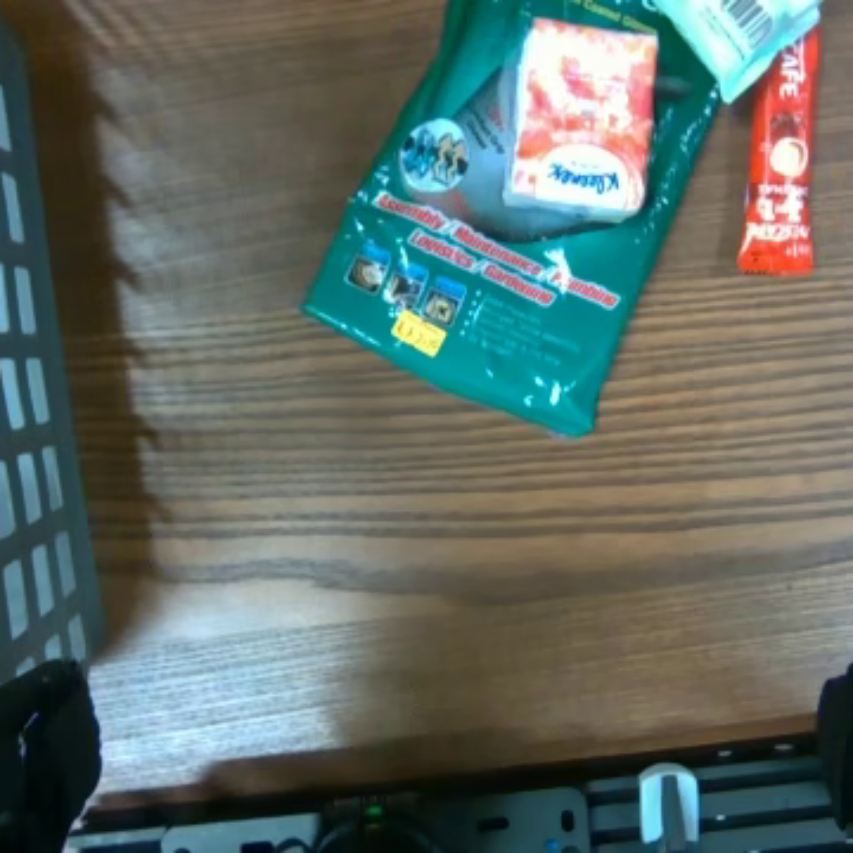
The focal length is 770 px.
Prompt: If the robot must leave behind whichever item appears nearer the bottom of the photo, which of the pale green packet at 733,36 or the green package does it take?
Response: the pale green packet

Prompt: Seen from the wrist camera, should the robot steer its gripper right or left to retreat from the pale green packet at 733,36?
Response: left

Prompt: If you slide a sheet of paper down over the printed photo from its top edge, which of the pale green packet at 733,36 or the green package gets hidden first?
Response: the pale green packet

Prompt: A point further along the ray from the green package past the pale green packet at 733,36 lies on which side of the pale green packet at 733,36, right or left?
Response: right

